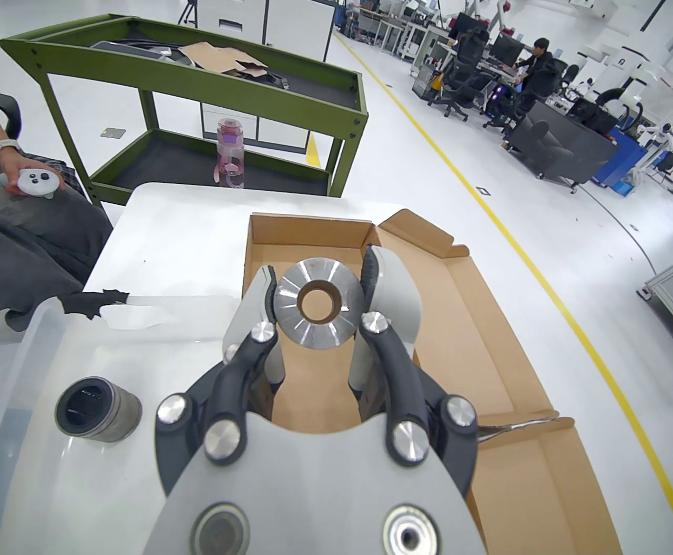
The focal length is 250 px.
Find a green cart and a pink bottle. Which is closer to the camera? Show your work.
Green cart: pixel (210, 89), depth ≈ 45.5 cm
Pink bottle: pixel (230, 153), depth ≈ 70.1 cm
Compare the depths: 45.5 < 70.1
Closer to the camera: green cart
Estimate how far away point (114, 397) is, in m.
0.222
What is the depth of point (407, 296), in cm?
10.1
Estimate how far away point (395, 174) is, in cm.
198.2
